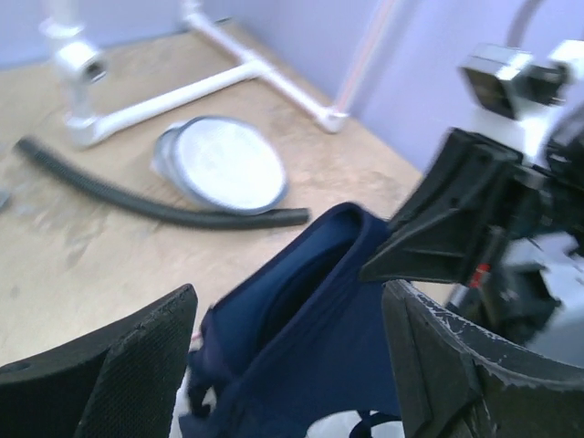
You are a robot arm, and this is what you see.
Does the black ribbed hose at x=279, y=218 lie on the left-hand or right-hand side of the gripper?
Left

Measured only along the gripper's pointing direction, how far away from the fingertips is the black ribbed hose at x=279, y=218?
About 11.7 in

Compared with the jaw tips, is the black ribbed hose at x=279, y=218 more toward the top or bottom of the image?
Top

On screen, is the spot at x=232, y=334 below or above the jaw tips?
Below

